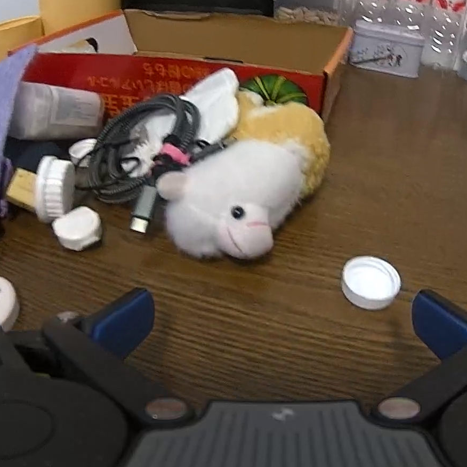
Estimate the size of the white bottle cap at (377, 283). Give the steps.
Physical size ≈ 3.2 cm
Edges: (340, 283), (401, 283)
Size in pixels = 401 − 340 = 61 px
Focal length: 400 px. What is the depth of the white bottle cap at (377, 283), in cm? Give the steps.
Distance from the camera = focal length × physical size / size in pixels = 400 × 3.2 / 61 = 21.0 cm
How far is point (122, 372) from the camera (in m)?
0.07
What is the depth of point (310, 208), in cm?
26.0
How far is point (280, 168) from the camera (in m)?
0.21
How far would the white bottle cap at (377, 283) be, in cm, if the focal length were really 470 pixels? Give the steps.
Distance from the camera = focal length × physical size / size in pixels = 470 × 3.2 / 61 = 24.7 cm
